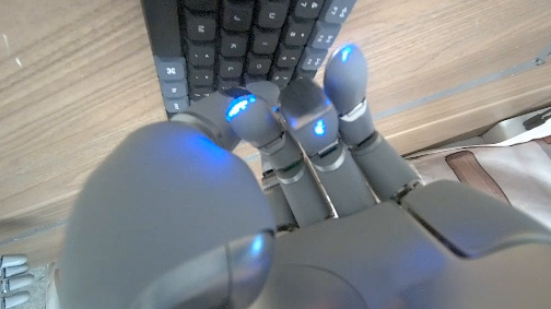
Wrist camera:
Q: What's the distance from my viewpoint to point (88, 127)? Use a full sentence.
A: The distance from the camera to point (88, 127) comes out to 22.8 cm.
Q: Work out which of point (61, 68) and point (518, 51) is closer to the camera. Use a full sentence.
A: Comparing point (61, 68) with point (518, 51), the nearer to the camera is point (61, 68).
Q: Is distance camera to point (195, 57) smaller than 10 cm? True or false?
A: false
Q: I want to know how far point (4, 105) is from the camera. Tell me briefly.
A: The range from the camera to point (4, 105) is 18.9 cm.
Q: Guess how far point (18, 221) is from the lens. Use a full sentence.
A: In this image, the depth of point (18, 221) is roughly 39.7 cm.
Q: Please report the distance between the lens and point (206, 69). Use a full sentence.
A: Seen from the camera, point (206, 69) lies at a depth of 16.6 cm.
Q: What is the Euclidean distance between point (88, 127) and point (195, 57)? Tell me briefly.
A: Going straight from point (88, 127) to point (195, 57) covers 14.3 cm.
